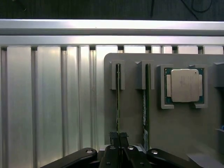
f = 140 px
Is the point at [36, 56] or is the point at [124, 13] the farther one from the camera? the point at [124, 13]
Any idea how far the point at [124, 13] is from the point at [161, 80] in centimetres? 102.7 cm
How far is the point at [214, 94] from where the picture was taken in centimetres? 19.4 cm
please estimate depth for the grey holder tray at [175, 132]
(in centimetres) 18.9 cm
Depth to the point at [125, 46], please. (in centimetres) 19.5 cm
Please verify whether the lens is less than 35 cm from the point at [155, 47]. yes
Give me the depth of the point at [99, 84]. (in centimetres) 19.1 cm
